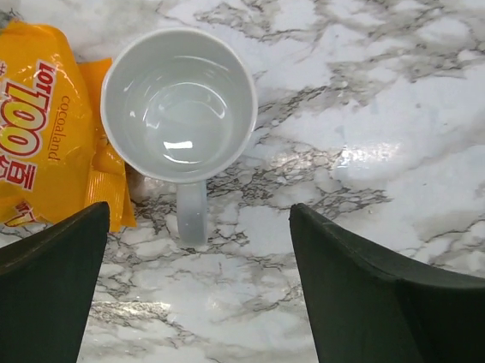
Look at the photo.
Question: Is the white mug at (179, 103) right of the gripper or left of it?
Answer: left

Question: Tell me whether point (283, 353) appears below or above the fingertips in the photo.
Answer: Below

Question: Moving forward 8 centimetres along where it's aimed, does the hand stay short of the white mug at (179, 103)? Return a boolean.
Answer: True

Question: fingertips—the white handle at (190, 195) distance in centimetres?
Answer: 4.7

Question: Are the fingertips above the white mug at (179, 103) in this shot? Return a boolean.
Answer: False

